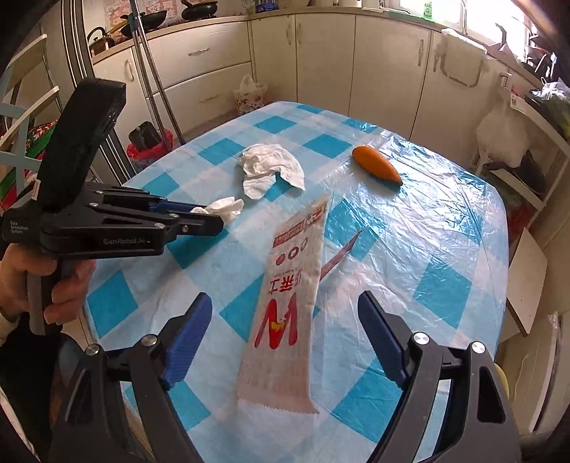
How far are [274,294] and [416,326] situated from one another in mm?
117

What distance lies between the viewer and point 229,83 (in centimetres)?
114.7

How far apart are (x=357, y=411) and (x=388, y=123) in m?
1.187

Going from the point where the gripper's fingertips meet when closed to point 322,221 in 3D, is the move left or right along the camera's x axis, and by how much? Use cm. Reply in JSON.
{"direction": "right", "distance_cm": 2.4}

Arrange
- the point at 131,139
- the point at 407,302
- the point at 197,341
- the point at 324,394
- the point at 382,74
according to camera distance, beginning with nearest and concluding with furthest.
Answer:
the point at 197,341, the point at 324,394, the point at 407,302, the point at 131,139, the point at 382,74

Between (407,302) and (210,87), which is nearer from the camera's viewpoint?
(407,302)

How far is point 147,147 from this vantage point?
0.722 meters

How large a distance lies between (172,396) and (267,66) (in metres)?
1.605

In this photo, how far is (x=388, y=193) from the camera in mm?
235

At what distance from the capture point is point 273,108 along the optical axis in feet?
1.298

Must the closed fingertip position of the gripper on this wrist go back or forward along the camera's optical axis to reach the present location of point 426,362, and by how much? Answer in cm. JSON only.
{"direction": "back", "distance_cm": 7.3}

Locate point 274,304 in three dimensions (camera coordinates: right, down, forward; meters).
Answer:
(-0.007, 0.043, 0.141)

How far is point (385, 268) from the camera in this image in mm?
177

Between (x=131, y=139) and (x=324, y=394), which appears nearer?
(x=324, y=394)

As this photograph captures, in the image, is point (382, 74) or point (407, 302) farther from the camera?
point (382, 74)

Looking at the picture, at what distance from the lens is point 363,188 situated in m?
0.239

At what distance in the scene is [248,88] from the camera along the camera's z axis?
107.3 centimetres

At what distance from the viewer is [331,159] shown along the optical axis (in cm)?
27.6

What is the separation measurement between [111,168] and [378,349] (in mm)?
799

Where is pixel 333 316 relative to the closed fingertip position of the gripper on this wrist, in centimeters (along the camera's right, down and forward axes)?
(3.5, 2.2, 2.6)

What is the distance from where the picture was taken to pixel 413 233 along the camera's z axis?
19.9 centimetres

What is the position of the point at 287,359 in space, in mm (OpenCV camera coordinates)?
(1, 66, 107)

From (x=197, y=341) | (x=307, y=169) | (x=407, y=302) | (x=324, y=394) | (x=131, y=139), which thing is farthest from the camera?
(x=131, y=139)

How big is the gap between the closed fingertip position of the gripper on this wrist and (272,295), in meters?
0.022

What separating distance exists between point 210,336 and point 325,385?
0.091 metres

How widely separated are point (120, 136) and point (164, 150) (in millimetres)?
414

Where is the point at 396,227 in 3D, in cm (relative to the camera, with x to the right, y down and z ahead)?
(11.4, -1.2, 20.4)
